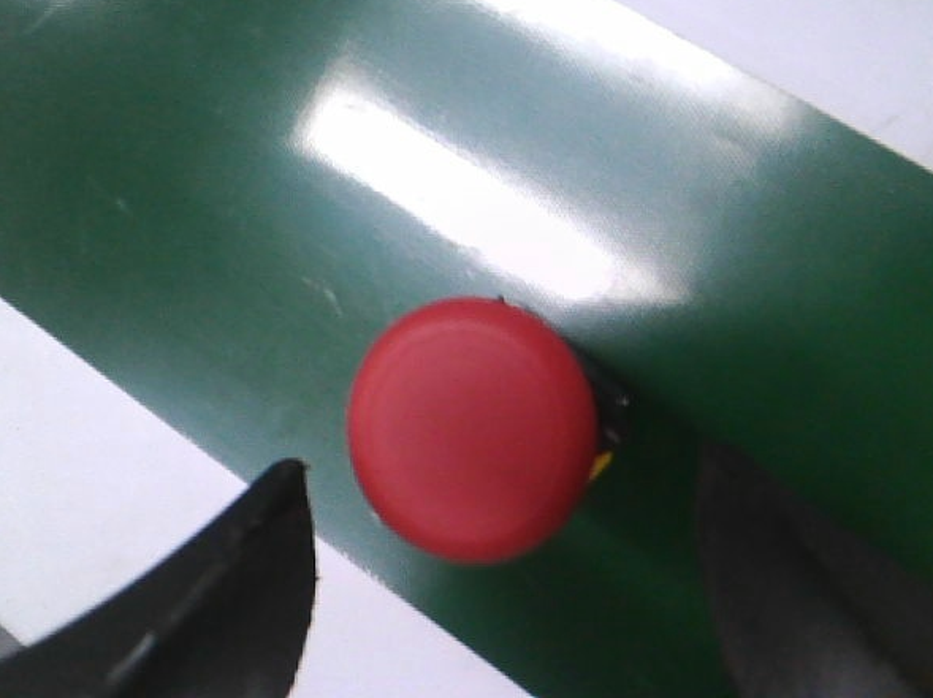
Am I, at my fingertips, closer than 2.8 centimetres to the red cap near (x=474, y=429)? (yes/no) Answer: yes
